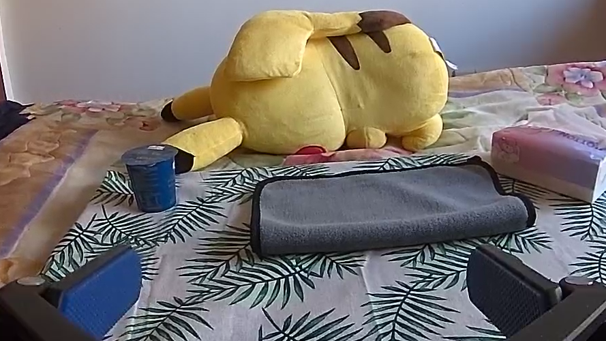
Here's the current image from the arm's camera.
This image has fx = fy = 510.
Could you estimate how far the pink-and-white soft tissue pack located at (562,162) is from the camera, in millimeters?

536 mm

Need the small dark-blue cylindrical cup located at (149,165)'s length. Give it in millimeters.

76 mm

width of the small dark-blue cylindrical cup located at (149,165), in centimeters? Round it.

5 cm

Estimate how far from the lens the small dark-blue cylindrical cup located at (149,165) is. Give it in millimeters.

537 mm

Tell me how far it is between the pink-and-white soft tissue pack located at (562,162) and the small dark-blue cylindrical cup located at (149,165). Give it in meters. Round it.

0.47 m

